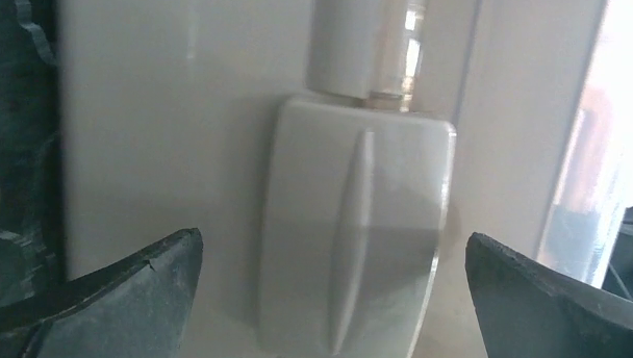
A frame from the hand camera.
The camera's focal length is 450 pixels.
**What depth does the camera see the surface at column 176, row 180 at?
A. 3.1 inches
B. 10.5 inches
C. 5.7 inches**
C.

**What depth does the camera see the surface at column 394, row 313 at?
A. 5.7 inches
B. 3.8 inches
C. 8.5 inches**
A.

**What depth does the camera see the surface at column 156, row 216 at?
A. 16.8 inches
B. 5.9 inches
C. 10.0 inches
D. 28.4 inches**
B.

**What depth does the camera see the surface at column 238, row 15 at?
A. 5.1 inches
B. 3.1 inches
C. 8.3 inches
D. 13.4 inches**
A.

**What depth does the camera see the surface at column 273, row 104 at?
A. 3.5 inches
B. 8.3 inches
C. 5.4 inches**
C.

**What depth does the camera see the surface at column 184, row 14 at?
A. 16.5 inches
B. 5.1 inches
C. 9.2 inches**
B.

